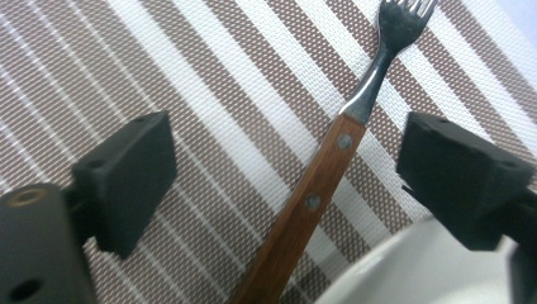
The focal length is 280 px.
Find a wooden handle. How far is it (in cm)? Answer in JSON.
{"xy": [283, 248], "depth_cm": 9.4}
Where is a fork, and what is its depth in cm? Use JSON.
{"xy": [403, 19], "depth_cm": 12.5}
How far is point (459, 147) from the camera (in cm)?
7.0
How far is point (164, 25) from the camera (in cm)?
11.7
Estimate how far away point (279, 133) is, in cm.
11.8
